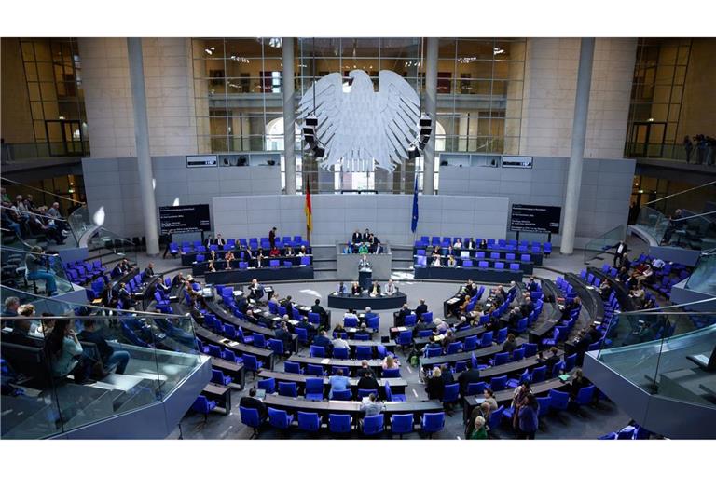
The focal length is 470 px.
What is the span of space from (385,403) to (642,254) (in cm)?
1365

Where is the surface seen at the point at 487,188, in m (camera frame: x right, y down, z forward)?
(5.88, -2.27, 21.44)

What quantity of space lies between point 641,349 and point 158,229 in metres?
19.3

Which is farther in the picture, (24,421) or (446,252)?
(446,252)

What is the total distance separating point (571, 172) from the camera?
19672mm

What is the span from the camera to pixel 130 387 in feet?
18.8

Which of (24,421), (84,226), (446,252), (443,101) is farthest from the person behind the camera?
(443,101)

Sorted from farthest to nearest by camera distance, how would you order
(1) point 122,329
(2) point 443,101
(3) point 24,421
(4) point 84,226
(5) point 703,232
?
(2) point 443,101 > (4) point 84,226 > (5) point 703,232 > (1) point 122,329 > (3) point 24,421

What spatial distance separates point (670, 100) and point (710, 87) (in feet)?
6.23

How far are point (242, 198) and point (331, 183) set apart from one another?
14.8 ft

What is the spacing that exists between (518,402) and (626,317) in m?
2.13

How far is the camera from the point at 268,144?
72.2ft

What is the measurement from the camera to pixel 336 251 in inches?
774

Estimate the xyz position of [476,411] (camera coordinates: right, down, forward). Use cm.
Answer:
(188, 273, 744)

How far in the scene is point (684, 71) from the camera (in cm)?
2209

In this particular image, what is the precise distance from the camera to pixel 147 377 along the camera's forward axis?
6.03 metres

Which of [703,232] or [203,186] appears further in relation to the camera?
[203,186]

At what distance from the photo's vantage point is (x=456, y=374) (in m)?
9.59

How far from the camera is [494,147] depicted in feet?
72.3

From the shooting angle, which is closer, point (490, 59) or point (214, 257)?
point (214, 257)

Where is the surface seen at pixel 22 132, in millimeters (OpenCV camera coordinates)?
(-16127, -5091, 22656)

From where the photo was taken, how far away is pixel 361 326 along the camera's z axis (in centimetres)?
1244

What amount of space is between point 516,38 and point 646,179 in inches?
435
